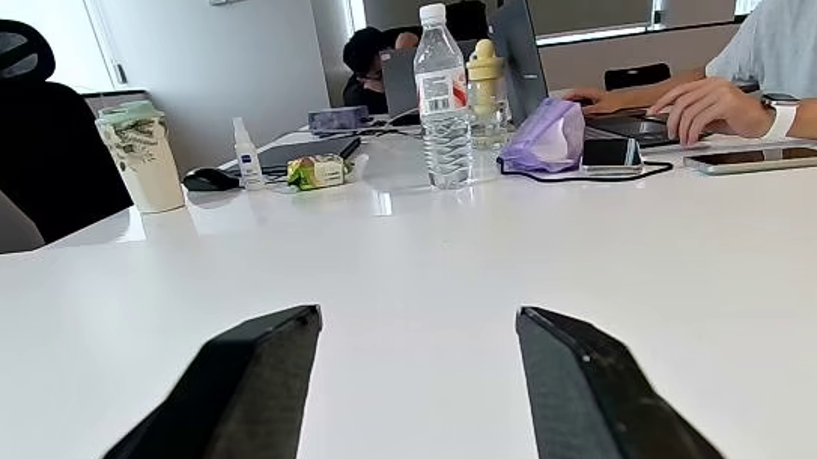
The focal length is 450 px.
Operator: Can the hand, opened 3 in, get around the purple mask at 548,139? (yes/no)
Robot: No
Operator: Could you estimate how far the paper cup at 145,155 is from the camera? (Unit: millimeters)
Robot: Roughly 660 mm
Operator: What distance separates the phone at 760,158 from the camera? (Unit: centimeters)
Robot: Roughly 59.0 cm
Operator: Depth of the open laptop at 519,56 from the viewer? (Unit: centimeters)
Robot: Roughly 79.3 cm
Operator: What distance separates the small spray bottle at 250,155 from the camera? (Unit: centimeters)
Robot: Roughly 76.4 cm
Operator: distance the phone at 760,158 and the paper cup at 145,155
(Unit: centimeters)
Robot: Roughly 84.3 cm
